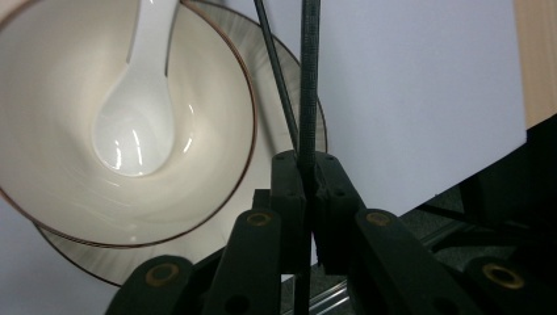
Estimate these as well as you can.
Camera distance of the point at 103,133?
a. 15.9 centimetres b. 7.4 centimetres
a
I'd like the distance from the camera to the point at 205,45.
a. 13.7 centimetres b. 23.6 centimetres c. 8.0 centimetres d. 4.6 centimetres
a
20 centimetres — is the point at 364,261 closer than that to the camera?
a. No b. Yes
b
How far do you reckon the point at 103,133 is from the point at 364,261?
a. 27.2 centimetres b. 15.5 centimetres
b
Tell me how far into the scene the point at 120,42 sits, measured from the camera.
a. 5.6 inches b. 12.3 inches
a
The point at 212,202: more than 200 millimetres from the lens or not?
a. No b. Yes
a
